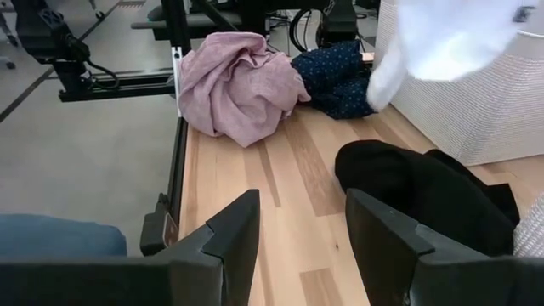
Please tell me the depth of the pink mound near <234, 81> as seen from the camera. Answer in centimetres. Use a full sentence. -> Along the camera's viewing axis, the pink mound near <234, 81> is 47.4 cm out.
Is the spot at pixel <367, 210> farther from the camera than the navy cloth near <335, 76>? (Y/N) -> N.
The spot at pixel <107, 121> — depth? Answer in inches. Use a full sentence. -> Looking through the camera, the spot at pixel <107, 121> is about 84.3 in away.
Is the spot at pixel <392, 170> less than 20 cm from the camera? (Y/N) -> N.
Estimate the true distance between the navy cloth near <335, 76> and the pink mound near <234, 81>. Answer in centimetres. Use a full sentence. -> The navy cloth near <335, 76> and the pink mound near <234, 81> sit about 22.8 cm from each other.
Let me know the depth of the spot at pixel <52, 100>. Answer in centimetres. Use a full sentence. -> In camera coordinates, the spot at pixel <52, 100> has a depth of 236.0 cm.
